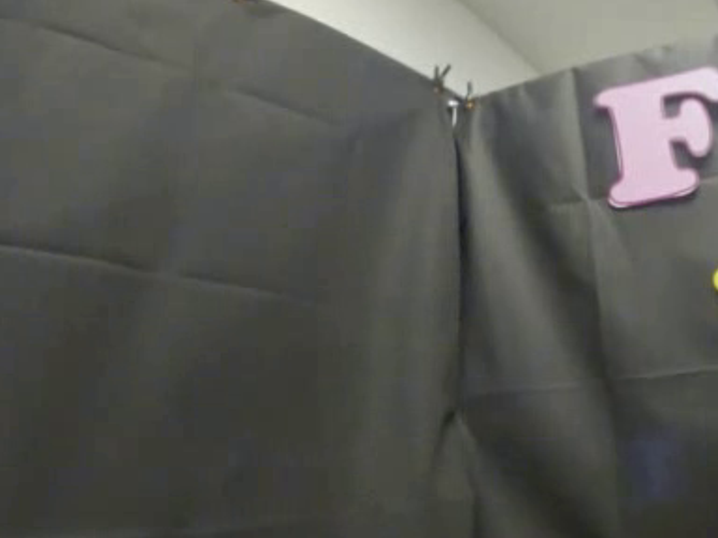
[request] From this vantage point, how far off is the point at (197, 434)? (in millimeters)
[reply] 785 mm.
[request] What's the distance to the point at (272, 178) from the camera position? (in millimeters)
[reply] 1014 mm.
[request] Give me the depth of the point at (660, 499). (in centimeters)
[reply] 91.1 cm.
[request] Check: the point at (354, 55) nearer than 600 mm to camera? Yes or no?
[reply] No.
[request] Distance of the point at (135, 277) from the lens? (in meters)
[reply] 0.798 m.
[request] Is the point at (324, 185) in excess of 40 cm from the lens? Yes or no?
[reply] Yes.
